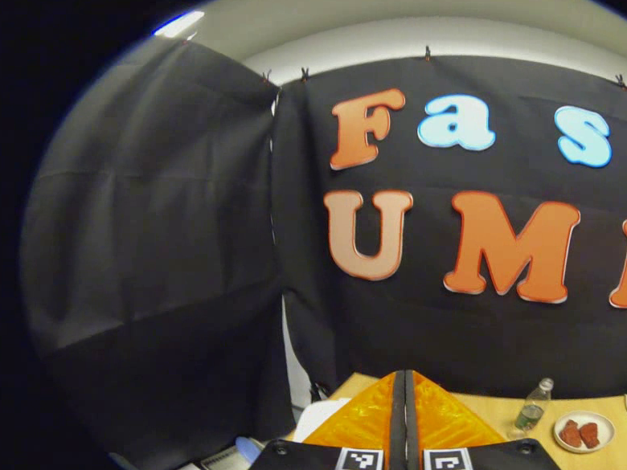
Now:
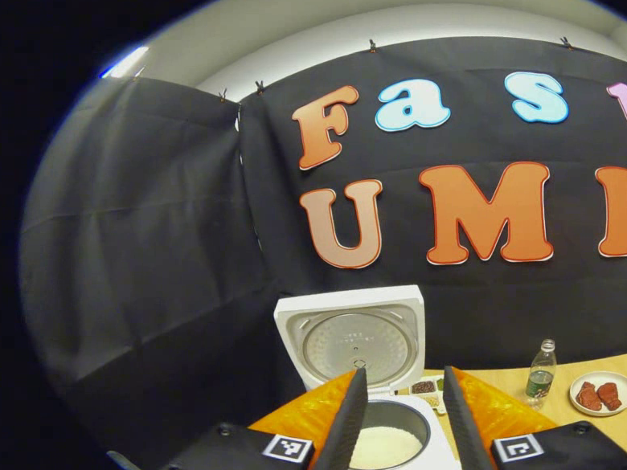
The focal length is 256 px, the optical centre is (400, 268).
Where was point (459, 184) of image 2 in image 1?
[490, 214]
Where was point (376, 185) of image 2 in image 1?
[407, 198]
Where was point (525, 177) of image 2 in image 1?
[556, 218]
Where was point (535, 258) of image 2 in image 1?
[549, 299]
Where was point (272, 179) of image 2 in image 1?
[299, 172]
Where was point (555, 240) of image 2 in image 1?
[571, 285]
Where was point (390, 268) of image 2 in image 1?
[403, 285]
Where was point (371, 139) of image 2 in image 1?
[410, 150]
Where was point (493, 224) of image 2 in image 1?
[515, 260]
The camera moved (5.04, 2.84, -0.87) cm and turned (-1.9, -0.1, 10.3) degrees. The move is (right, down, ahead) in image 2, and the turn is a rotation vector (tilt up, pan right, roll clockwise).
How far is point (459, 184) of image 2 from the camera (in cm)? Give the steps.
Match in image 1: (490, 214)
Lens distortion: too large to triangulate
Depth by eye ≈ 65.6 cm
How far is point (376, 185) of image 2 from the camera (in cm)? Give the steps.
Match in image 1: (407, 198)
Lens distortion: too large to triangulate
Depth by eye ≈ 74.5 cm
